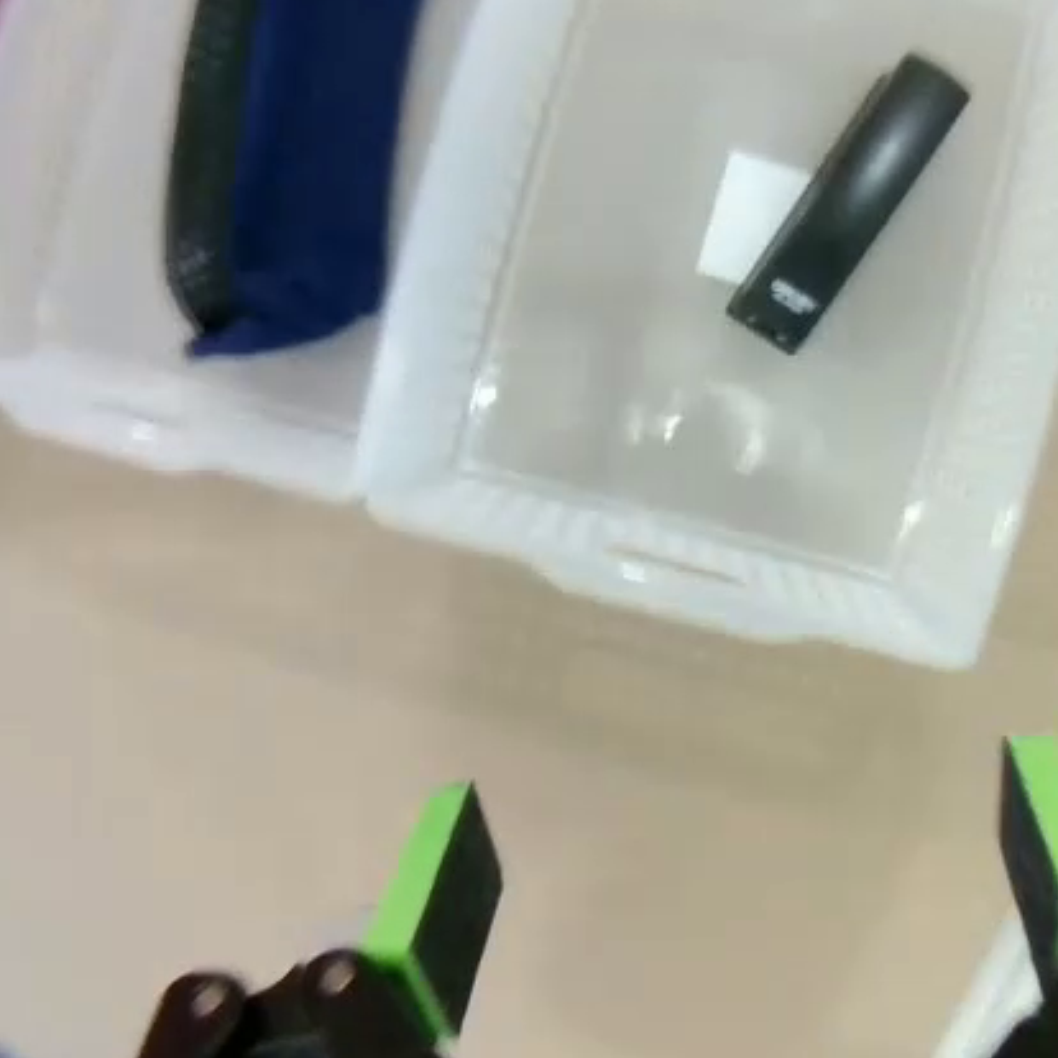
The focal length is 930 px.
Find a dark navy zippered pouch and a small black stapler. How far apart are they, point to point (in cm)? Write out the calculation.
Dark navy zippered pouch: at (315, 103), depth ~ 29.8 cm
Small black stapler: at (847, 203), depth ~ 30.2 cm
Gap in the image plane ~ 19.3 cm
Depth gap = 30.2 - 29.8 = 0.4 cm
Total distance = sqrt(gap in the image plane**2 + depth gap**2) = sqrt(19.3**2 + 0.4**2) = 19.3 cm
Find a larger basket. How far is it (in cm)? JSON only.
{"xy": [1031, 282], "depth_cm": 31.1}
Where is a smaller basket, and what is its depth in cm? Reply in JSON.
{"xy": [31, 203], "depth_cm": 32.4}
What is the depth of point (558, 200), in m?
0.350
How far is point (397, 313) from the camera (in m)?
0.286
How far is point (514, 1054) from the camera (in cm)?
40.9
